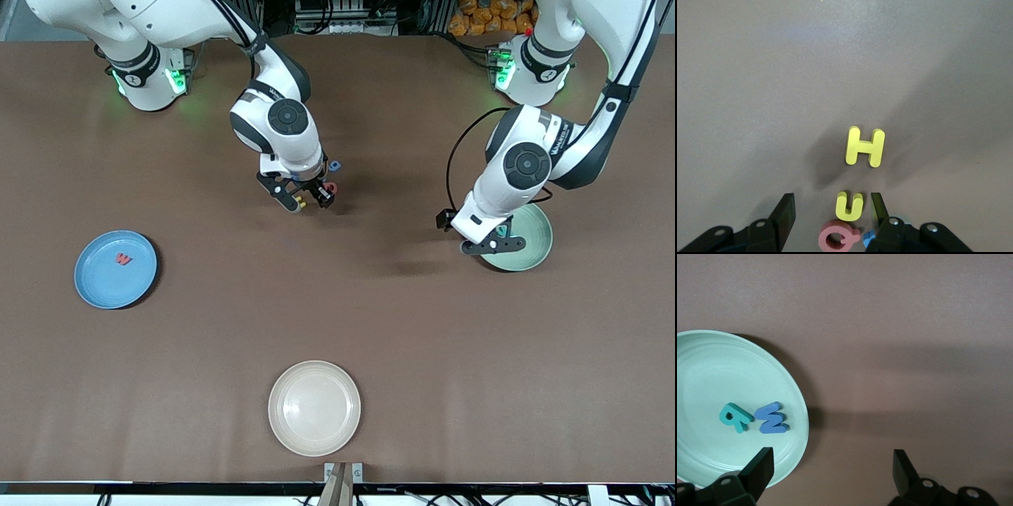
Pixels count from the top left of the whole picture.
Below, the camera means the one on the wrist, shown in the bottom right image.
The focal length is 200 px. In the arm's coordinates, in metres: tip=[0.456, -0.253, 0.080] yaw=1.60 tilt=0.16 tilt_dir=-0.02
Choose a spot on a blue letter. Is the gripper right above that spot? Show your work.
Blue letter: pixel (772, 419)
Where the gripper would land: (838, 415)
Error right in the image ≈ -0.078 m
Error up in the image ≈ 0.000 m
Image right, in the arm's axes = (cos(yaw), sin(yaw)) = (cos(1.60), sin(1.60)) = (-0.029, 1.000)
Image up, in the arm's axes = (-sin(yaw), cos(yaw)) = (-1.000, -0.029)
Move = error right · image right + error up · image up = -0.078 · (-0.029, 1.000) + 0.000 · (-1.000, -0.029) = (0.002, -0.078) m
New position = tip + move = (0.456, -0.253) + (0.002, -0.078) = (0.458, -0.331) m
Distance to move = √(0.002² + (-0.078)²) = 0.078 m
Lined up (within 0.02 m)? 0.078 ≥ 0.02, so no
